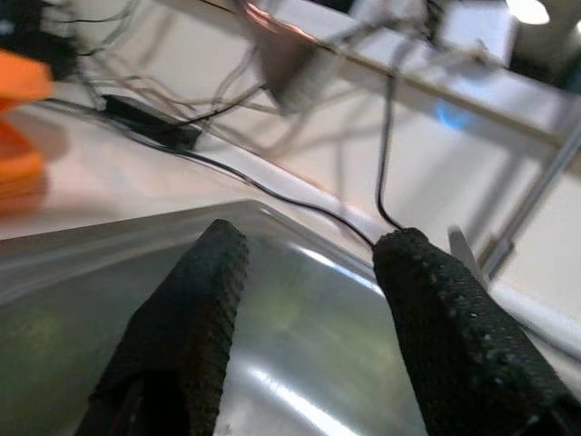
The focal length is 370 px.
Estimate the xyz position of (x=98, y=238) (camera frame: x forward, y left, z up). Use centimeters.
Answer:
(24.0, 13.0, -1.7)

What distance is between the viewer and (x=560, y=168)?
334 mm

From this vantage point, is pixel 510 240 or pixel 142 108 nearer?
pixel 510 240

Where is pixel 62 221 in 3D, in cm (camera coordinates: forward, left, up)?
(24.1, 15.5, -0.5)

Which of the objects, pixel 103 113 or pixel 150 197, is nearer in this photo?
pixel 150 197

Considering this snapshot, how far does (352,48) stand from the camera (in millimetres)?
425

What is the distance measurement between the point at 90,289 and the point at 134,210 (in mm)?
95

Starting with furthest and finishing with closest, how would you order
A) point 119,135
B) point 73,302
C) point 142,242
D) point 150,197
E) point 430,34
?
1. point 119,135
2. point 430,34
3. point 150,197
4. point 142,242
5. point 73,302

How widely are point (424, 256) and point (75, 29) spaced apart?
2.356ft

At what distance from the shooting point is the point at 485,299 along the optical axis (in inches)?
2.62

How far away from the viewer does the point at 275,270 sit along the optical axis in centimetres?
37.7

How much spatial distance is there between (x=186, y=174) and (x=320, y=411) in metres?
0.311

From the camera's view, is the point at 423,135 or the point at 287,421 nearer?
the point at 287,421

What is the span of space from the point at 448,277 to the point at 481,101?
0.382m

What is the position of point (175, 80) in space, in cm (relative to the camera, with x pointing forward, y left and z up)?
(56.0, 18.1, 20.8)

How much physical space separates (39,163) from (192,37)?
0.358 meters

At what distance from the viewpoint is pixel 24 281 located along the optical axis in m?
0.180

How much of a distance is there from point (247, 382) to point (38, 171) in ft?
0.933

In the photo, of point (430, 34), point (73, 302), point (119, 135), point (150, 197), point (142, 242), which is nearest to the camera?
point (73, 302)

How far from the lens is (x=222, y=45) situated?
1.726ft

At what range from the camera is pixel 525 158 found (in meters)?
0.400

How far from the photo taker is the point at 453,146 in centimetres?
42.6

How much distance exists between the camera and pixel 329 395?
386mm
